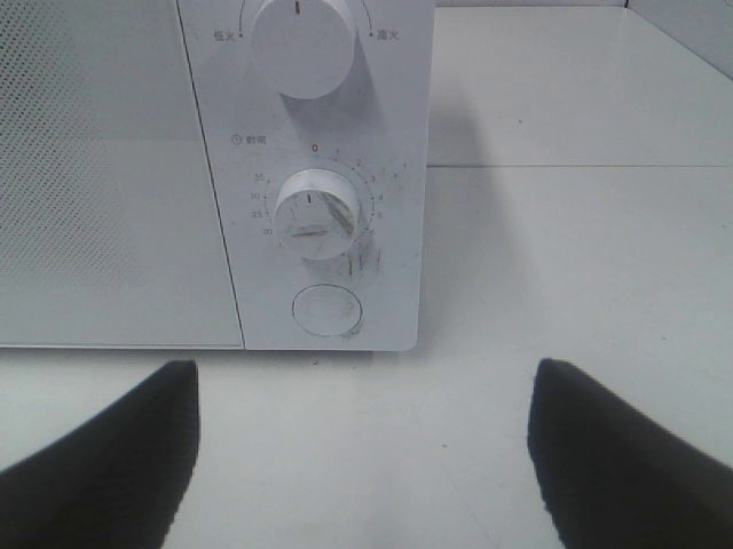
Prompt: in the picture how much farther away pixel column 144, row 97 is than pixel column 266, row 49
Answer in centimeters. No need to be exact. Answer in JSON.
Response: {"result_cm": 3}

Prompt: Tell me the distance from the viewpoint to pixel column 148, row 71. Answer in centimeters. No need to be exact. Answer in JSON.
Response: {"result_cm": 22}

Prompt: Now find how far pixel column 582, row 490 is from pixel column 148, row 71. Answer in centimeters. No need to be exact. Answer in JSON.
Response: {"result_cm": 21}

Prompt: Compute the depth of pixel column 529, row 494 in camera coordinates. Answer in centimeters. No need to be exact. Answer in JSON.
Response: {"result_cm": 26}

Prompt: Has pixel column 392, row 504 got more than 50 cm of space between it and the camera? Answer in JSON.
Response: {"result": false}

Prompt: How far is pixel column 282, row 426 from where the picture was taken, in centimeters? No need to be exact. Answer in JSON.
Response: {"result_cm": 29}

